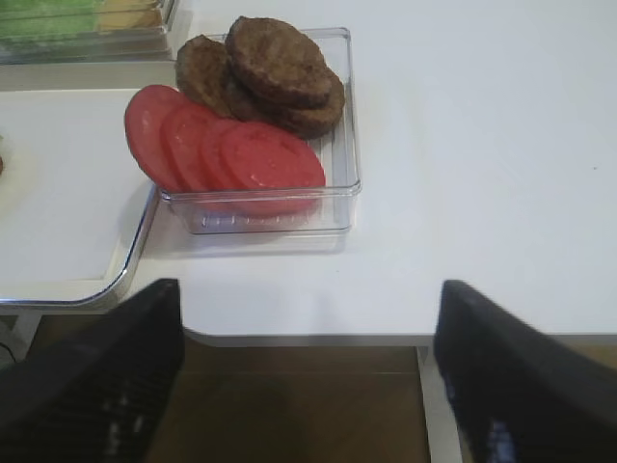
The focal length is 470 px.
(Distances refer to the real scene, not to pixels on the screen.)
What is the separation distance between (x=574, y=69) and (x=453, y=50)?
0.110 meters

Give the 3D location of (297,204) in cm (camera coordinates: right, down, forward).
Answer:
(-0.9, -0.9, 31.9)

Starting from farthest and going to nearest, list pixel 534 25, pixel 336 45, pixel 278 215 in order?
1. pixel 534 25
2. pixel 336 45
3. pixel 278 215

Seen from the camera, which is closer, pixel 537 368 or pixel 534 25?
pixel 537 368

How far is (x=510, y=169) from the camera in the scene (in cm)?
36.5

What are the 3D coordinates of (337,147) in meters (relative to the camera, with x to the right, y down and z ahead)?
(0.022, -0.057, 0.387)

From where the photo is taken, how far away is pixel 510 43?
0.466 m

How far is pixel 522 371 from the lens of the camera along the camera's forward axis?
78mm

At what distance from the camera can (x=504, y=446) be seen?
0.277 feet

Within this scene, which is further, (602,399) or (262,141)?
(262,141)

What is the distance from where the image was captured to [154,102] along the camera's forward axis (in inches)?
12.57

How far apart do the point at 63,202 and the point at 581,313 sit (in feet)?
1.219

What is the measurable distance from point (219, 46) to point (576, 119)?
11.94 inches

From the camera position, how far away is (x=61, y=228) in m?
0.350

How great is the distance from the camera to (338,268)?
0.317 m

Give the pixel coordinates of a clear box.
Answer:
(342, 126)

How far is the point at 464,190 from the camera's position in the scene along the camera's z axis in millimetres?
354

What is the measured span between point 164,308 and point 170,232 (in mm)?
246
